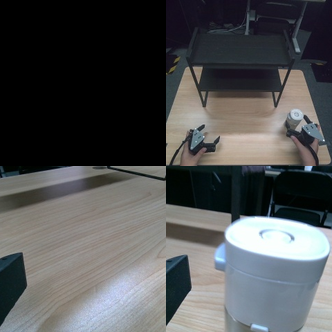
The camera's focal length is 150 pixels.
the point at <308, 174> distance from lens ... 95.2 centimetres.
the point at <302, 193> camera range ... 102.1 centimetres.
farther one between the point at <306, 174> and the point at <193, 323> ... The point at <306, 174>.
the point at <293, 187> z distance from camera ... 100.9 centimetres.
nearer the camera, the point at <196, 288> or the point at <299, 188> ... The point at <196, 288>.
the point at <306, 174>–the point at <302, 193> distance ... 12.1 centimetres.
